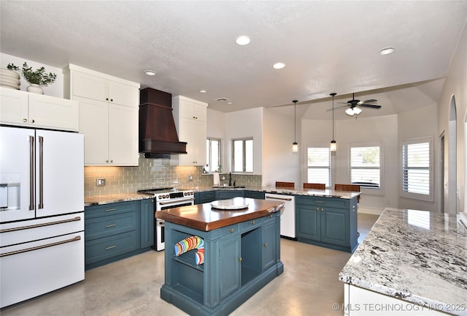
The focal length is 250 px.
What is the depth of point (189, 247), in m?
2.367
